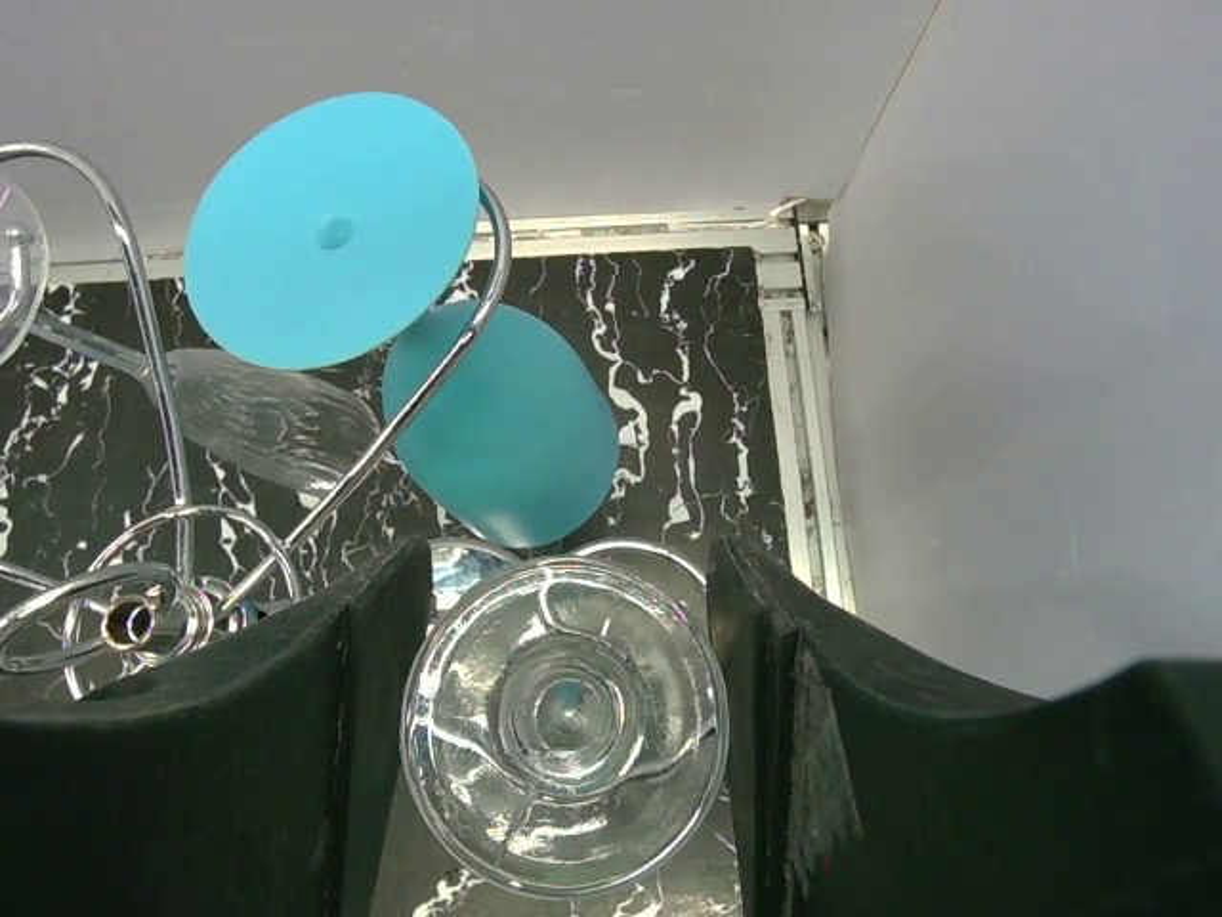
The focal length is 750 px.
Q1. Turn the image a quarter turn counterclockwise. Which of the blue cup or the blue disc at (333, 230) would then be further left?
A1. the blue disc

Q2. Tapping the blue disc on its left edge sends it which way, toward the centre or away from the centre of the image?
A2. toward the centre

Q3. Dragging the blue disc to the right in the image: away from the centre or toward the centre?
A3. toward the centre

